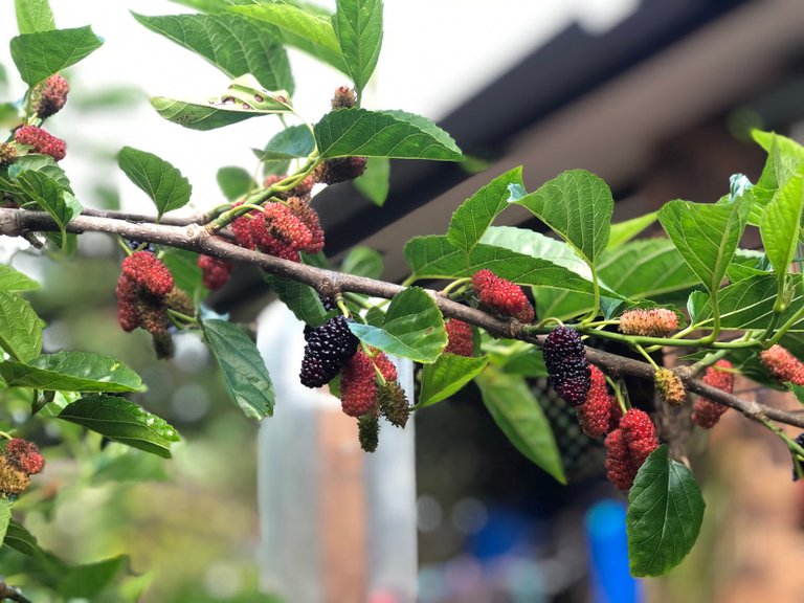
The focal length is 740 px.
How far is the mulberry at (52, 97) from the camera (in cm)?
41.3
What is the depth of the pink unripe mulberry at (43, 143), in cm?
38.8
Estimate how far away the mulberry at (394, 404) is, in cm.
35.5
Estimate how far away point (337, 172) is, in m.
0.38
